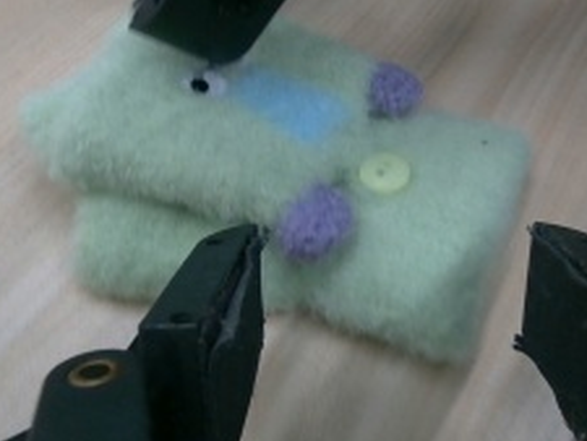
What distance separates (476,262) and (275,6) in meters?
0.066

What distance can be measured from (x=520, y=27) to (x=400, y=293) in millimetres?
106

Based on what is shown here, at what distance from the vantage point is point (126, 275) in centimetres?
12.4

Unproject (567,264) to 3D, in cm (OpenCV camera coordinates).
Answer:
(4.0, 0.6, 7.8)

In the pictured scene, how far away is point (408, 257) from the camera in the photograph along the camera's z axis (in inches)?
4.49

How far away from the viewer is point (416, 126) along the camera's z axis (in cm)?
13.2

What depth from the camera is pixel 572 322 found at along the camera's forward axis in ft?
0.251

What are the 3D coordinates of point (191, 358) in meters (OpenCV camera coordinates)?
(-0.011, 0.015, 0.063)

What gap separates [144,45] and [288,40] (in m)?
0.034

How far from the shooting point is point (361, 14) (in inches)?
6.75

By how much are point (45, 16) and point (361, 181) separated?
0.357ft

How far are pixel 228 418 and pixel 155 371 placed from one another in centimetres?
1.2

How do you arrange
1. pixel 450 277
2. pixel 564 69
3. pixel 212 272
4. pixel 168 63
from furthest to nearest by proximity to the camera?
1. pixel 564 69
2. pixel 168 63
3. pixel 450 277
4. pixel 212 272

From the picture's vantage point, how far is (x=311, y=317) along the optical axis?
12.6 centimetres

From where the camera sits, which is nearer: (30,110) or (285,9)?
(30,110)

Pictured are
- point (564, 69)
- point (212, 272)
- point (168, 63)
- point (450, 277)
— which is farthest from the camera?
point (564, 69)

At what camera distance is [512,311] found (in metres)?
0.126

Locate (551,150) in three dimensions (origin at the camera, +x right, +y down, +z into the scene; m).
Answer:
(0.070, -0.019, 0.147)

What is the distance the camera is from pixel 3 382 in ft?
0.393

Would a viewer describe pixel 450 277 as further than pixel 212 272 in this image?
Yes

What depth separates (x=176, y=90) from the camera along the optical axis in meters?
0.129

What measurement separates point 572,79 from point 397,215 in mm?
83

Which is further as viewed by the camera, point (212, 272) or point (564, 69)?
point (564, 69)
